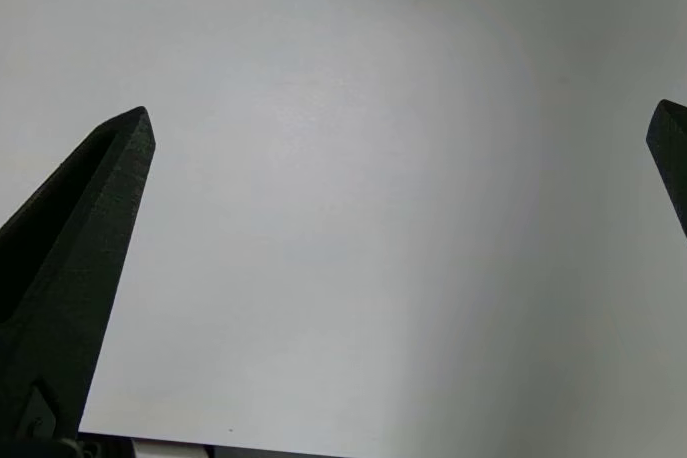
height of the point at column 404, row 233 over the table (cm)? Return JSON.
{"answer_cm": 0.0}
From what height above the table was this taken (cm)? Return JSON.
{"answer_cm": 28.6}
